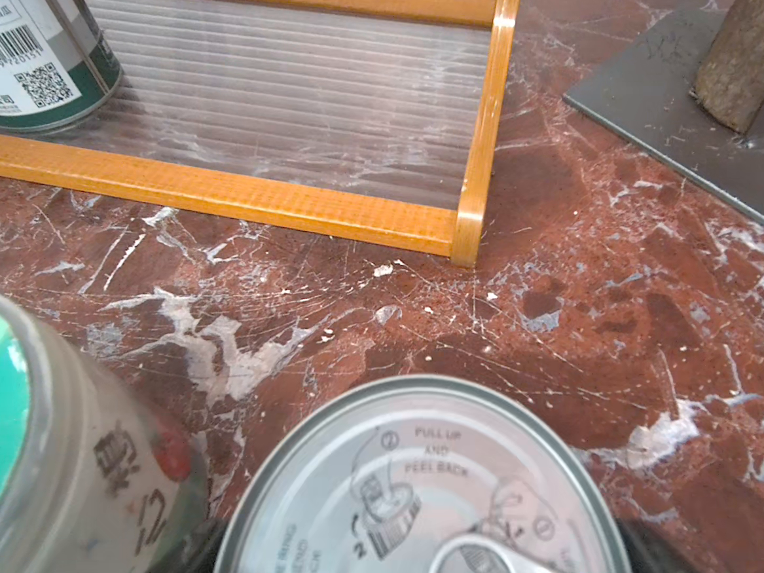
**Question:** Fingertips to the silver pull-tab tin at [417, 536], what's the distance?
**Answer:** 1.2 cm

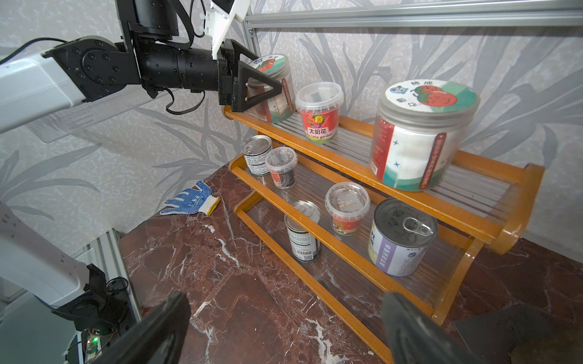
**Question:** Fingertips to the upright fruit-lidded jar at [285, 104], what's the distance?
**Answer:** 33.0 cm

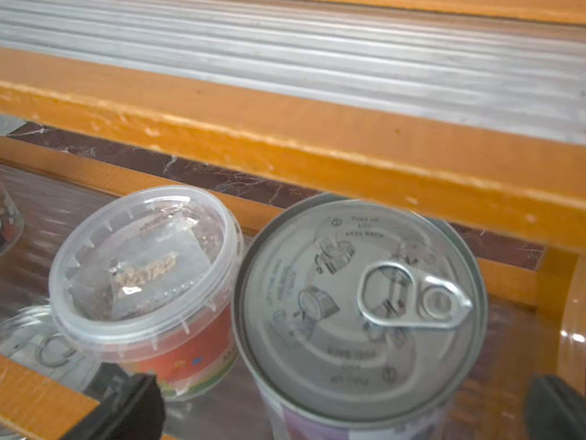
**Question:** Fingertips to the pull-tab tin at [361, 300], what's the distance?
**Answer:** 2.4 cm

